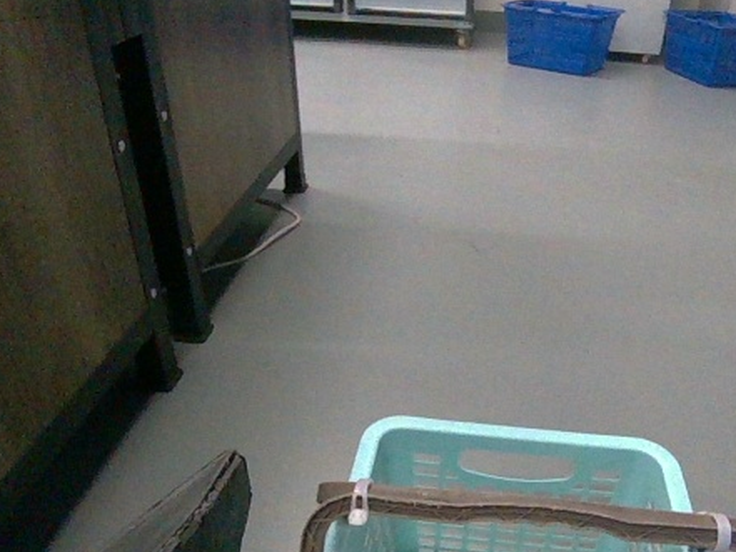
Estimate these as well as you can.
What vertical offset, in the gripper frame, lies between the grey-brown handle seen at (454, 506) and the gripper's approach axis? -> Down 21.4 centimetres.
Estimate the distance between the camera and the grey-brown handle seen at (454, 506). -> Around 39.5 centimetres.
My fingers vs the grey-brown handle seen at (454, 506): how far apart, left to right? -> Left 0.6 centimetres.
